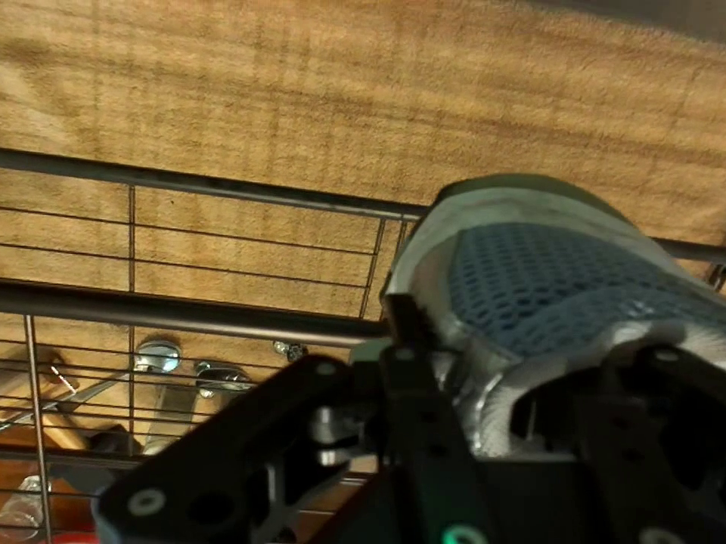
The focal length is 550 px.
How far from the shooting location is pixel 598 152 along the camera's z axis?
55.6cm

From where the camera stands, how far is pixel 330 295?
60.3 cm

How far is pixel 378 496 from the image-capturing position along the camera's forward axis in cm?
8.8

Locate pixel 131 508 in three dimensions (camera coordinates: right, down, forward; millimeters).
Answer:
(-34, 35, 80)

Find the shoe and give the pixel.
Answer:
(515, 265)

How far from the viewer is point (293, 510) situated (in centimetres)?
11.1

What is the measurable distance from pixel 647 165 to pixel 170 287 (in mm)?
500

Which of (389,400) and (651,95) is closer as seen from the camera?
(389,400)

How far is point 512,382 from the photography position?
122 mm

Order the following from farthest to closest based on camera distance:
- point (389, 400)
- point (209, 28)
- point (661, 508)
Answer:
point (209, 28), point (389, 400), point (661, 508)

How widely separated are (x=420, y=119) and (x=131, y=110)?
0.27 m

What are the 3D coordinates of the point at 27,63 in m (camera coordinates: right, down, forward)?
(-0.300, -0.187, 0.477)

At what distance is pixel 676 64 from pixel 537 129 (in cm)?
12.9

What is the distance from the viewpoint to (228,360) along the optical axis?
0.63 meters

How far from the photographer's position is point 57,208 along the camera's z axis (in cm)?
53.7

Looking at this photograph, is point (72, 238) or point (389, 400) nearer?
point (389, 400)

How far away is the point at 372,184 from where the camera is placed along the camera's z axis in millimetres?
551

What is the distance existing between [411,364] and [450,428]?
2.9 centimetres
